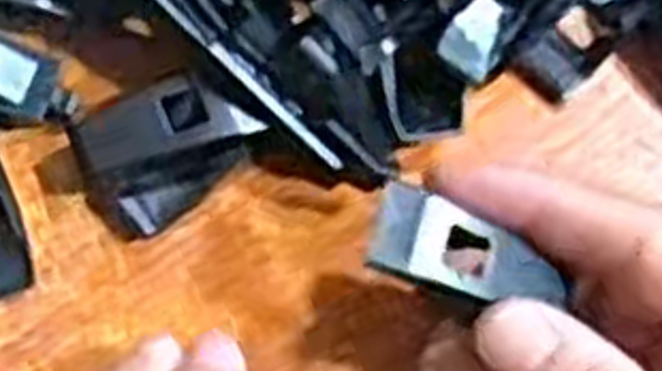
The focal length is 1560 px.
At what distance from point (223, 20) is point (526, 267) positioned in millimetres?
78

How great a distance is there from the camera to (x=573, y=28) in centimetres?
35.8

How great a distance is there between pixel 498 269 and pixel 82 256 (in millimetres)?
88

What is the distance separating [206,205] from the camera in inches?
13.15

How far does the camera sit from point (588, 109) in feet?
1.148

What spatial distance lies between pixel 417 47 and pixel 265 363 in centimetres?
7.5

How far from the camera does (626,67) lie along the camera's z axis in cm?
35.7

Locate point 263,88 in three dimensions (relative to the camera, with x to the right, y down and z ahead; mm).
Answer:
(-14, -20, 321)

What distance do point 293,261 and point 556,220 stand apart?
0.062 meters

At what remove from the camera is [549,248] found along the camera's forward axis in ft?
0.984

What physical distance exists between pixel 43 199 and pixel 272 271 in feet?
0.168

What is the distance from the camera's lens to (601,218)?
0.294 m

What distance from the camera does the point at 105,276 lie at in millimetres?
327

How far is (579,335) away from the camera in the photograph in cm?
29.2

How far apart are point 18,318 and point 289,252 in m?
0.059

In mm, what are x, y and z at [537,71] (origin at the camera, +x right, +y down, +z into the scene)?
(45, -25, 348)

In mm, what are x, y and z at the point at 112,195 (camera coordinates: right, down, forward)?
(-46, 2, 326)

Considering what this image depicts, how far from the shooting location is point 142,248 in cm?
33.0
